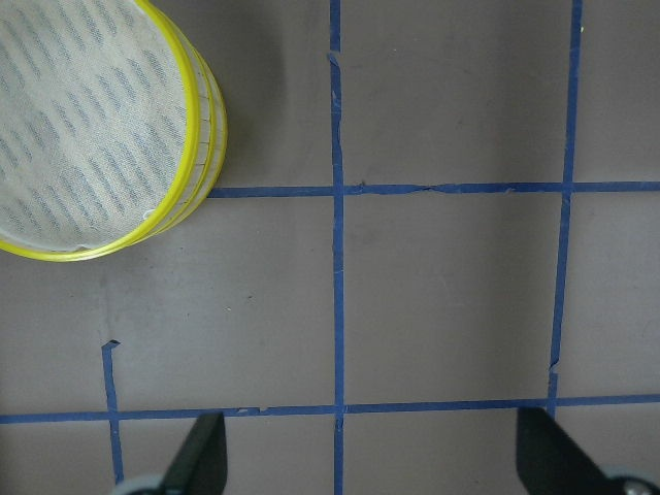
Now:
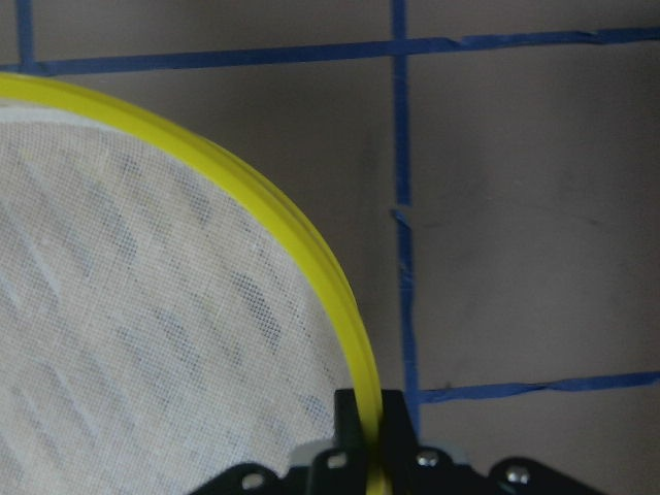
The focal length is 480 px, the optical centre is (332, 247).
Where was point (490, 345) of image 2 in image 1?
[393, 157]
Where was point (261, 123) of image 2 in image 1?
out of view
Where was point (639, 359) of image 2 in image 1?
[496, 172]
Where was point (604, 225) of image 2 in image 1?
[475, 73]
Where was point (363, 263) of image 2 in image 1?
[306, 91]
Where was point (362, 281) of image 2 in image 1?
[305, 104]
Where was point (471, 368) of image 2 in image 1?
[380, 172]
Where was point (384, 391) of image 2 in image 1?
on the gripper
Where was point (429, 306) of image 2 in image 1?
[352, 126]
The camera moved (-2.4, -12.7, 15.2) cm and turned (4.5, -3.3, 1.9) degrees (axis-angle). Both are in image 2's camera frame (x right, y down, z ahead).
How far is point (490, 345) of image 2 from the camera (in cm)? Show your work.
In image 1: (393, 157)
Lens distortion: small
Without the rotation = (393, 157) rotated by (-4.5, 3.3, -1.9) degrees = (418, 193)
Disparity in y = 193 − 345 = -152 px
Pixels from centre = 193 − 247 = -54 px
Depth = (focal length × move down − pixels from centre × move ahead) ÷ disparity = (480 × (-12.7) − (-54) × 15.2) ÷ (-152) = (-6096 − (-820.8)) ÷ (-152) = -5275.2 ÷ (-152) = 34.7 cm
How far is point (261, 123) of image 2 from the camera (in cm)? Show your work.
In image 1: out of view, so can't triangulate
Estimated depth ≈ 32.3 cm
